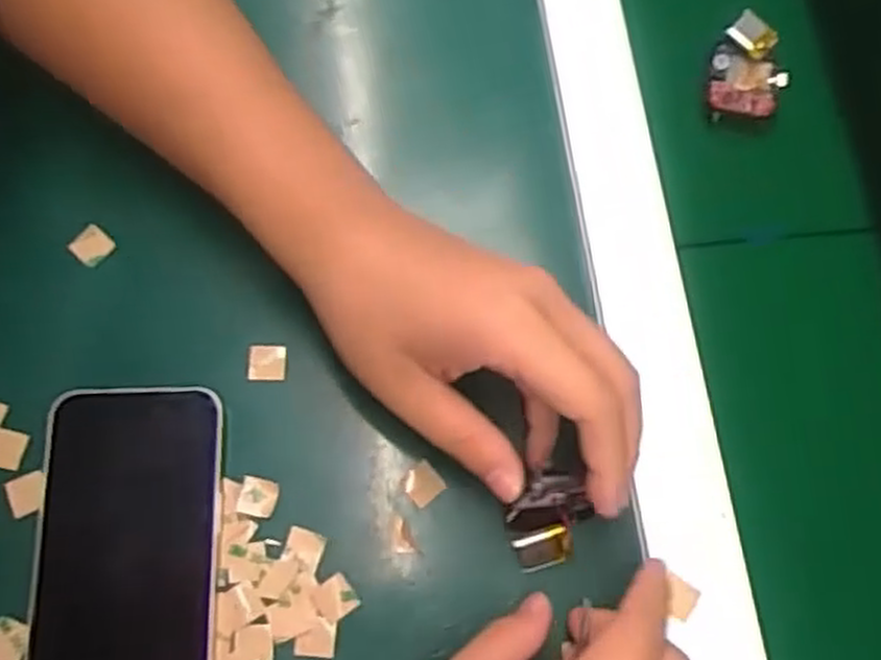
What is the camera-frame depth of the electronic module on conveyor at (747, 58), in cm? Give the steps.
Edge pixels: (747, 8), (748, 118)
True size parallel to the image plane ≈ 5.4 cm
Size in the image = √((748 - 747)² + (118 - 8)²) = 110 px
Focal length ≈ 840 px
Distance = focal length × true size / size in the image = 840 × 5.4 / 110 = 41.2 cm
